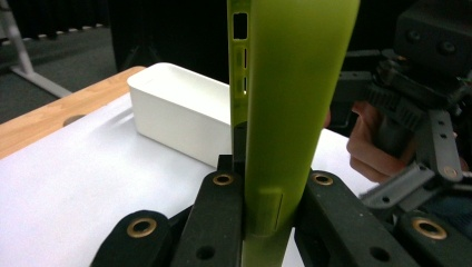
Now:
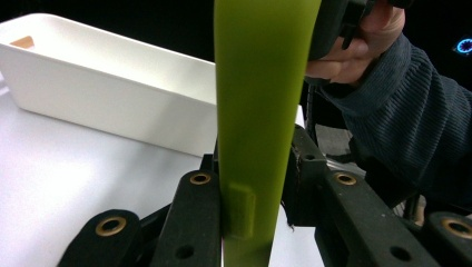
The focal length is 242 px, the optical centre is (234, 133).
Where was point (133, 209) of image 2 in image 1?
hidden
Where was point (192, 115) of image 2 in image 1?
hidden
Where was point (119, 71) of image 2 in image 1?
[211, 108]
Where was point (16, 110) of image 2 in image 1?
[135, 133]
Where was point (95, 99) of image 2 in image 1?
[192, 133]
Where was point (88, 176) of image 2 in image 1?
[178, 195]
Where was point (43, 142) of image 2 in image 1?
[150, 162]
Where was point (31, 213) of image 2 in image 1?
hidden
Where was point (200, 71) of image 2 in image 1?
hidden
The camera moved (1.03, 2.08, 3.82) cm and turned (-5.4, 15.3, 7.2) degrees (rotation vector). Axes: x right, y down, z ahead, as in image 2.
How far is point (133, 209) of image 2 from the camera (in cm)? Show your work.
Match in image 1: hidden, so can't triangulate
Estimated depth ≈ 24.7 cm
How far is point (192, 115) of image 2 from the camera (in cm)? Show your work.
Match in image 1: hidden, so can't triangulate
Estimated depth ≈ 27.6 cm
